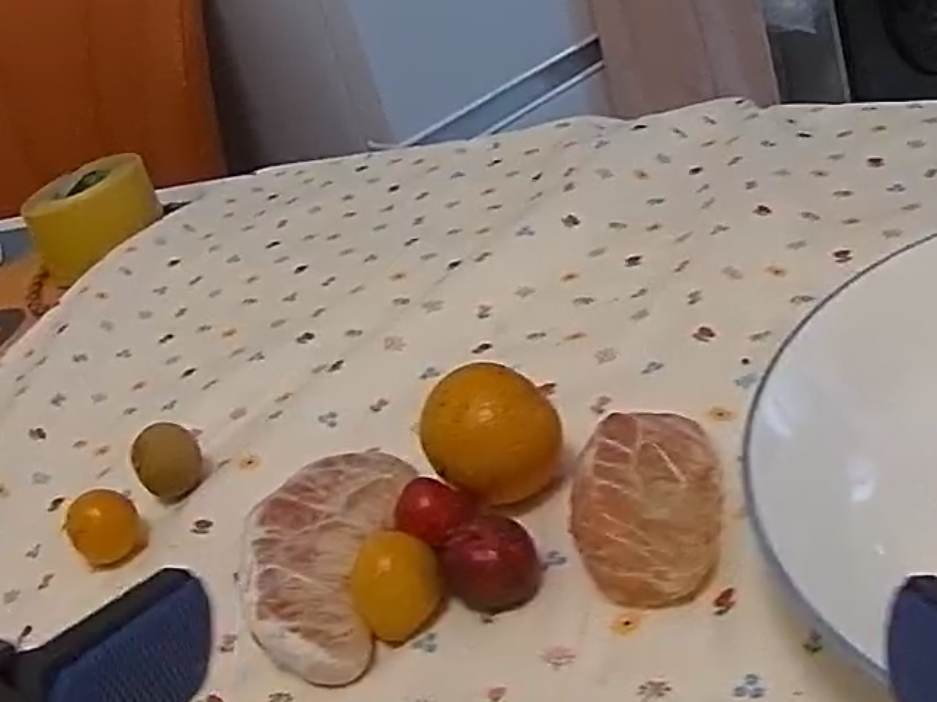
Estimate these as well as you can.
Would turning the camera right reduce the error in centring the yellow tape roll?
[A] yes
[B] no
B
A robot computes the horizontal offset from the yellow tape roll to the orange citrus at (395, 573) in image pixels, with x increasing rightward. Is that offset negative or positive?
[A] negative
[B] positive
B
If this photo were flipped upside down, would the yellow tape roll appear below the orange citrus?
[A] no
[B] yes
B
If you pan a magnifier downward starting at the photo's top edge, which of the yellow tape roll or the orange citrus does it pass over first?
[A] the yellow tape roll
[B] the orange citrus
A
